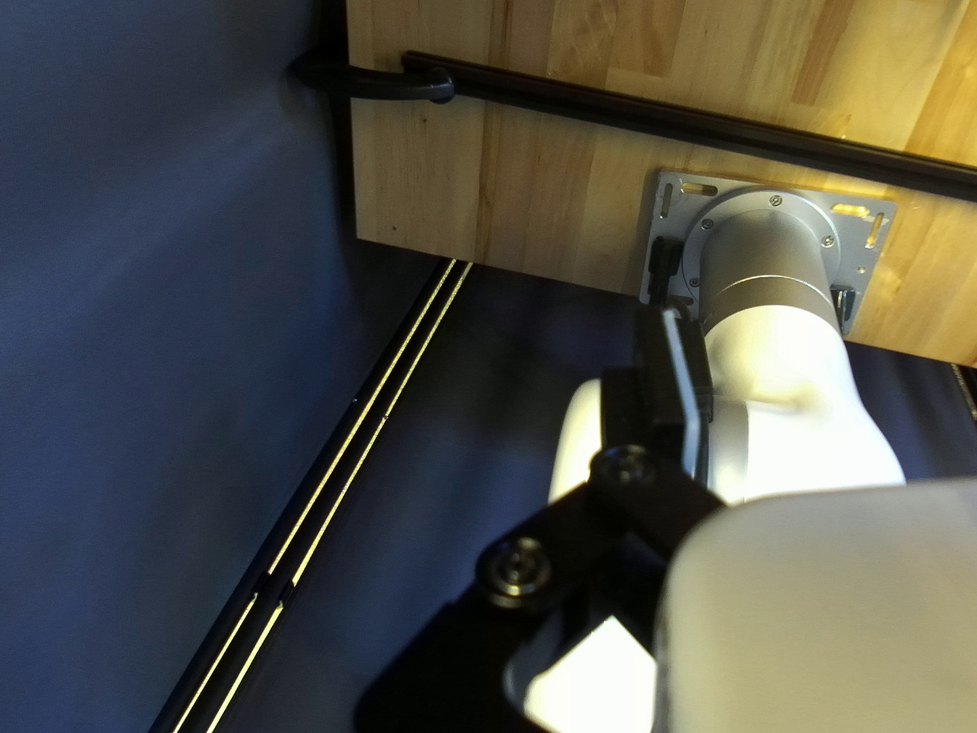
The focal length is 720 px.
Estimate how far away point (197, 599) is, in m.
0.56
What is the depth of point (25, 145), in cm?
31.9
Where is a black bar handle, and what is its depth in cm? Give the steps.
Position in the image: (325, 74)
Endpoints: (290, 67), (455, 91)
Span in pixels = sqrt((455 - 290)**2 + (91 - 67)**2) = 167 px
Physical span ~ 12.0 cm
Depth = focal length * physical span / span in pixels = 720 * 12.0 / 167 = 51.7 cm
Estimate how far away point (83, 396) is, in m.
0.39
